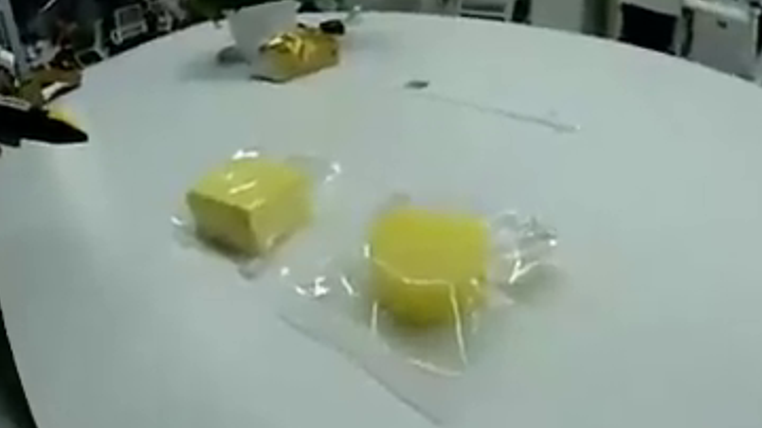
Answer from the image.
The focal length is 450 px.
distance from the square yellow block at (248, 202) to the round yellow silicone block at (428, 255) (m):
0.15
the round yellow silicone block at (428, 255) grip opening (m):
0.07
depth of the round yellow silicone block at (428, 255) (m):
0.26
